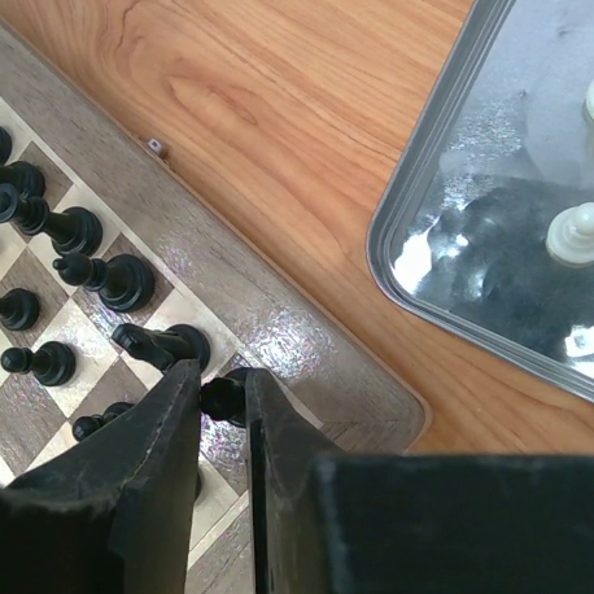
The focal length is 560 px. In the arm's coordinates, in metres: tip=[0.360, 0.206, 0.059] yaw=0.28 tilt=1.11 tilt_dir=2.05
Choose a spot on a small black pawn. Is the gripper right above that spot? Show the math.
Small black pawn: pixel (49, 362)
Where the gripper would land: (273, 383)
Gap right in the picture ≈ -0.069 m
Gap up in the picture ≈ 0.006 m
Picture right, in the arm's axes = (cos(yaw), sin(yaw)) = (cos(0.28), sin(0.28)) = (0.961, 0.276)
Picture up, in the arm's axes = (-sin(yaw), cos(yaw)) = (-0.276, 0.961)
Move = gap right × picture right + gap up × picture up = -0.069 × (0.961, 0.276) + 0.006 × (-0.276, 0.961) = (-0.068, -0.013) m
Goal = tip + move = (0.360, 0.206) + (-0.068, -0.013) = (0.292, 0.193) m
Distance to move = √((-0.068)² + (-0.013)²) = 0.069 m
Lined up (within 0.02 m)? 0.069 ≥ 0.02, so no
